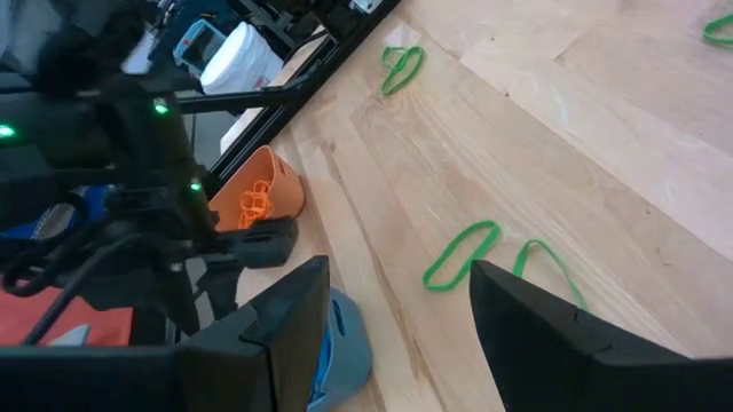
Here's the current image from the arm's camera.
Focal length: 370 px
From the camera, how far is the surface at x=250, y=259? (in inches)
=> It's about 10.4 inches away.
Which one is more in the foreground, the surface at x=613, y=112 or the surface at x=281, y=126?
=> The surface at x=613, y=112 is closest.
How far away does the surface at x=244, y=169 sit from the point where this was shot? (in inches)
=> Approximately 20.1 inches.
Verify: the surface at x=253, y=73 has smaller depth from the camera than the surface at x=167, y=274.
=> no
